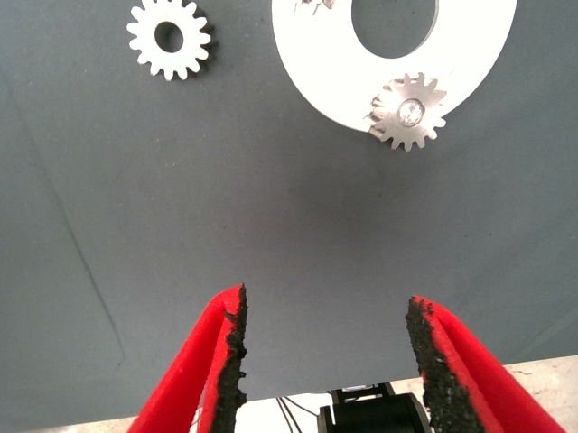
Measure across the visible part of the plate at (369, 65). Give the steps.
Real size ≈ 12.6 cm
Endpoints: (284, 65), (492, 65)
Size in the image = 492 − 284 = 208 px
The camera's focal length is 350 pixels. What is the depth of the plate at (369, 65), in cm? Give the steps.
Distance = focal length × real size / size in the image = 350 × 12.6 / 208 = 21.2 cm
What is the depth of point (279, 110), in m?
0.22
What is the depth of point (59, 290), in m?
0.27
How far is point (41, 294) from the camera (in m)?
0.28
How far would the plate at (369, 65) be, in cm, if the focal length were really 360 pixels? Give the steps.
Distance = focal length × real size / size in the image = 360 × 12.6 / 208 = 21.8 cm
